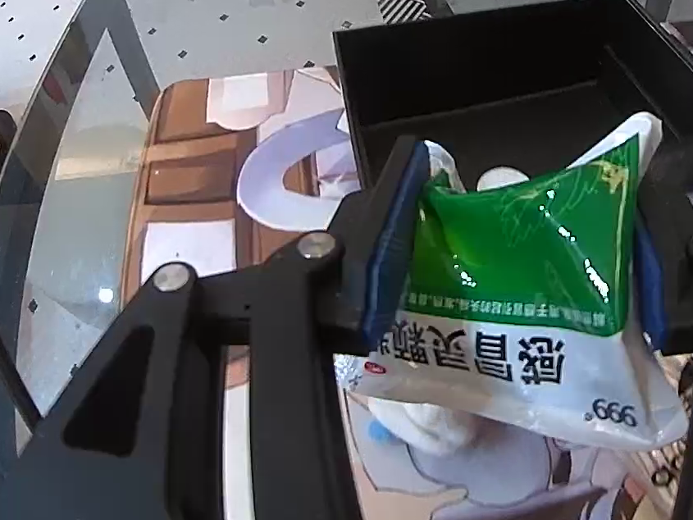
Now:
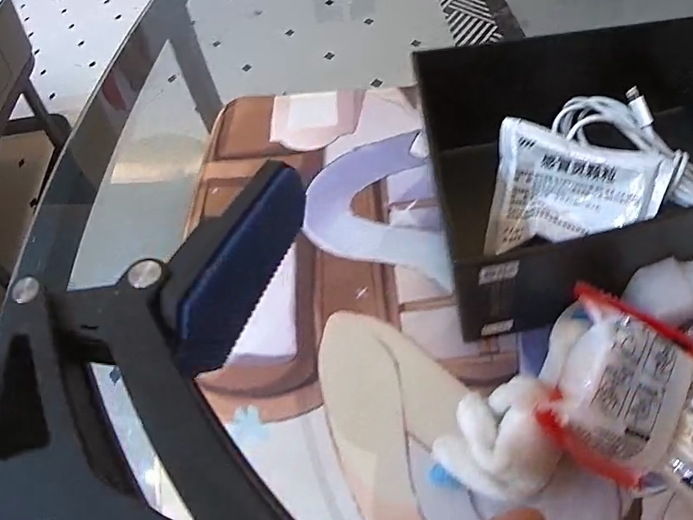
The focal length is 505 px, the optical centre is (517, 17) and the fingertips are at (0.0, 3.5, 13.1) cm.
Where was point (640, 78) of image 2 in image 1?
[555, 53]
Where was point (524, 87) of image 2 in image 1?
[442, 64]
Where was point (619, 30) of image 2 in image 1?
[533, 8]
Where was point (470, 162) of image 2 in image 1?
[391, 136]
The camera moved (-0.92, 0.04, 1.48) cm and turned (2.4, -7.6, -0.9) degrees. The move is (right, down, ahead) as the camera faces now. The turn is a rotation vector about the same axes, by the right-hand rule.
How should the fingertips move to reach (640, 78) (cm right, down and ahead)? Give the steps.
Same point in image 1: (555, 53)
Lens distortion: too large to triangulate
Depth ≈ 28.2 cm
Right of the camera ≈ 7.0 cm
Down from the camera ≈ 3.5 cm
Offset = (right, down, depth) - fingertips = (7.0, 3.5, 28.2) - (0.0, 3.5, 13.1) = (7.0, 0.0, 15.1) cm
Between the fingers? no
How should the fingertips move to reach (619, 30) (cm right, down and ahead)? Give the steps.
Same point in image 1: (533, 8)
Lens distortion: too large to triangulate
Depth ≈ 26.1 cm
Right of the camera = (x - centre x) · depth / focal length = (619 - 517) · 26.1 / 505 = 5.3 cm
Down from the camera = (y - centre y) · depth / focal length = (30 - 17) · 26.1 / 505 = 0.7 cm
Offset = (right, down, depth) - fingertips = (5.3, 0.7, 26.1) - (0.0, 3.5, 13.1) = (5.3, -2.8, 13.0) cm
Between the fingers? no
